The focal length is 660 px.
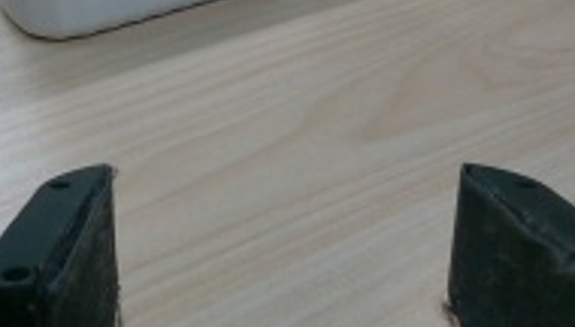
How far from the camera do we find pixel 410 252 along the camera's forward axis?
0.17 metres

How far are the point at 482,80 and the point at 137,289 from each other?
148 mm

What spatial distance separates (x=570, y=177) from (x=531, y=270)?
131 millimetres

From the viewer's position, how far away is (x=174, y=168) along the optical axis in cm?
19.4

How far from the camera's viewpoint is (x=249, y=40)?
25.6 cm

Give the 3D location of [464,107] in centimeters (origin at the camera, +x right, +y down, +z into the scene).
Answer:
(5.9, -1.9, 22.7)

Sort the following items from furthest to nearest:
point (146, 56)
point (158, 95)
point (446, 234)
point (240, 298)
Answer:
point (146, 56)
point (158, 95)
point (446, 234)
point (240, 298)

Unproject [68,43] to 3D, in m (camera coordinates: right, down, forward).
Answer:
(-0.086, -0.047, 0.250)

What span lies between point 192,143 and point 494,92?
0.11m

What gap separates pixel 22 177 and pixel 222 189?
0.06m

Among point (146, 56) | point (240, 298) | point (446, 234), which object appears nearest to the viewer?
point (240, 298)

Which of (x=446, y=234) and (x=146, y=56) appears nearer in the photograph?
(x=446, y=234)

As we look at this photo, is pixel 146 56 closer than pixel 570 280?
No

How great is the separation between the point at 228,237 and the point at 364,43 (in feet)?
0.38

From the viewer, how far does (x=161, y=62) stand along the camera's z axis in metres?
0.24

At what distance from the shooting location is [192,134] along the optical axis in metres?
0.21

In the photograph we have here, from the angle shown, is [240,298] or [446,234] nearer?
[240,298]

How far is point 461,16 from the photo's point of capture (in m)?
0.28

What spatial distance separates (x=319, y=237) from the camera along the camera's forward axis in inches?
6.89

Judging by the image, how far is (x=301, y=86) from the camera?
0.23 metres

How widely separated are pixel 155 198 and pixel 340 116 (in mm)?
70

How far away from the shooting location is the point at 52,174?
0.19 metres

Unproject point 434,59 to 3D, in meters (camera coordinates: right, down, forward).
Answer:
(0.054, -0.039, 0.251)
